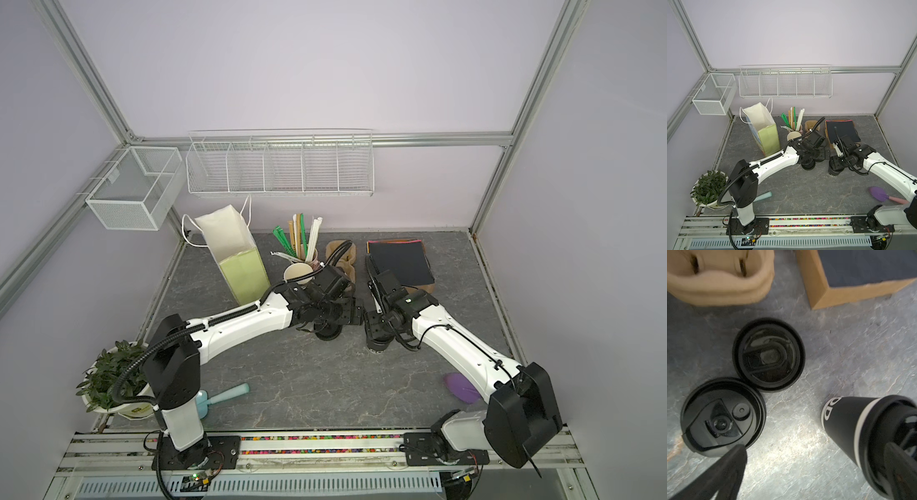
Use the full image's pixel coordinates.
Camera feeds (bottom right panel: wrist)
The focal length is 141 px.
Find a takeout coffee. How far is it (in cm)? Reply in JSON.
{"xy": [846, 421], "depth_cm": 15.5}
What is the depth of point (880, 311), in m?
0.280
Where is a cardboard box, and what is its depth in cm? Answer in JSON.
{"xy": [848, 295], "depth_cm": 21.1}
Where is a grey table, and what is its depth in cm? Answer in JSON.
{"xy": [869, 347], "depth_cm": 26.8}
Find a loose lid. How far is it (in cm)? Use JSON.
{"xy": [722, 417], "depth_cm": 15.1}
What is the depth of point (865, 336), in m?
0.264
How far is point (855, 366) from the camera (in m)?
0.255
